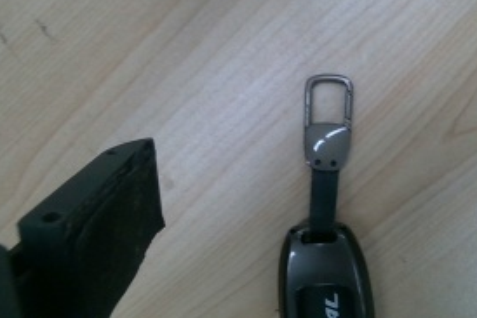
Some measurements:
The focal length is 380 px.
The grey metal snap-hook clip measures 20mm across.
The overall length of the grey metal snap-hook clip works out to 43mm.
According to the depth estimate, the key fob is 162mm from the camera.
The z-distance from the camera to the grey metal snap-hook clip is 167mm.
